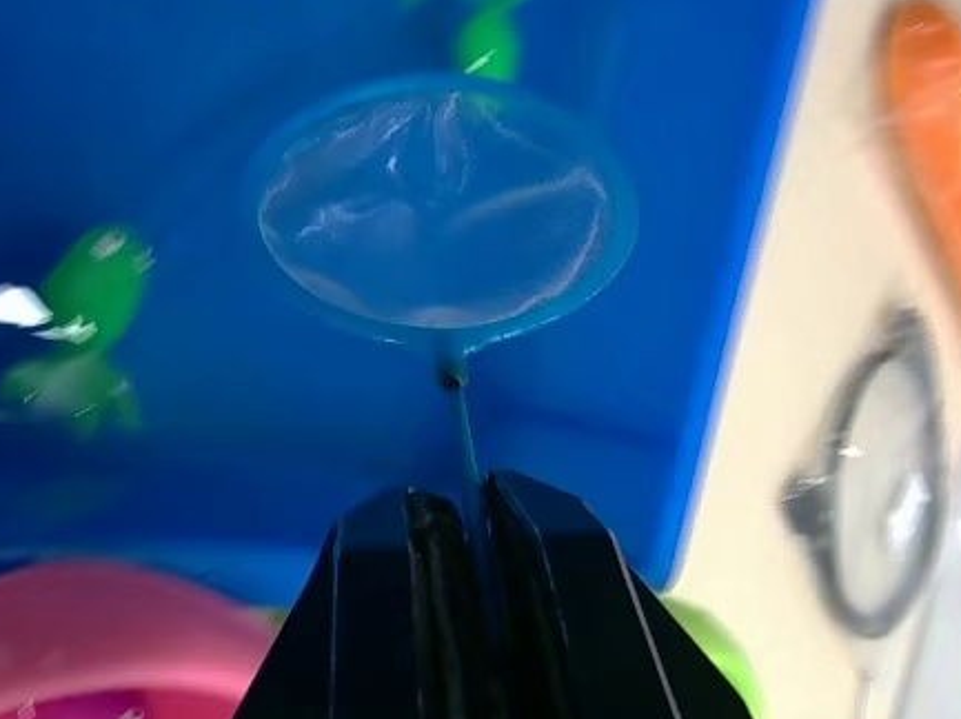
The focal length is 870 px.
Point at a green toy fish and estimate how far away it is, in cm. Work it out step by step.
Position in the image: (92, 294)
Endpoints: (62, 420), (139, 243)
Size in the image = √((139 − 62)² + (420 − 243)²) = 193 px
Actual size ≈ 3.6 cm
Depth = focal length × actual size ÷ size in the image = 870 × 3.6 ÷ 193 = 16.2 cm
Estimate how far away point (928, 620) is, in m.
0.565
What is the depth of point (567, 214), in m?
0.171
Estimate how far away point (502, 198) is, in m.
0.172
